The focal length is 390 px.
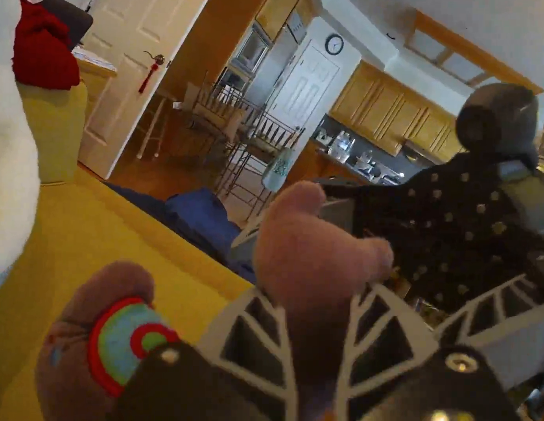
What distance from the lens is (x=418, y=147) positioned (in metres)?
5.221

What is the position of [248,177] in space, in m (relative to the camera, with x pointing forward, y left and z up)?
(4.338, 0.269, 0.360)

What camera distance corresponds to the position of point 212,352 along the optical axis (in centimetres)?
8.7

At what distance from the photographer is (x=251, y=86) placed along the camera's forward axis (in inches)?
174.29

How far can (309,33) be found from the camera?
5.044m

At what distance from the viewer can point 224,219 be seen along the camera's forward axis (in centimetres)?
302.3

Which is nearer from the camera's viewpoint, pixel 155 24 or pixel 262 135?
pixel 155 24

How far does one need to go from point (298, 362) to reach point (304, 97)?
17.908 feet

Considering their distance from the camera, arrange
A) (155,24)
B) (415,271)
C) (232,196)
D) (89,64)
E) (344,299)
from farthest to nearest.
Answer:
1. (232,196)
2. (155,24)
3. (89,64)
4. (415,271)
5. (344,299)

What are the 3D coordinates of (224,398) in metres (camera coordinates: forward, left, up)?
(0.073, 0.009, -0.035)

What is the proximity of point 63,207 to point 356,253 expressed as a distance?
0.740 meters

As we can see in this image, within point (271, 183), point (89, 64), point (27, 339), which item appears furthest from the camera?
point (271, 183)

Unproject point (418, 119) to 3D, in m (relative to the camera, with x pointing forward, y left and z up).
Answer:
(5.177, -2.087, 1.285)

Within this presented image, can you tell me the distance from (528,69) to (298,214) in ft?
13.990

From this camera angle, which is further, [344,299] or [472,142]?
[472,142]

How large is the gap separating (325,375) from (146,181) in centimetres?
315.8

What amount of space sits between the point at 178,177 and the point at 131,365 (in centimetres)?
362.3

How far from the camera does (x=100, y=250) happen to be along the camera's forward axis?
2.193 feet

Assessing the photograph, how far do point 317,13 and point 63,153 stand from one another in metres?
4.768

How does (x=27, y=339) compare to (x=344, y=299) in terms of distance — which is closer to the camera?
(x=344, y=299)

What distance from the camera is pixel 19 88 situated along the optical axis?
682 mm

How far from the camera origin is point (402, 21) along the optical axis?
13.411 feet

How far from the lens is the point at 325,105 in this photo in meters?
5.341
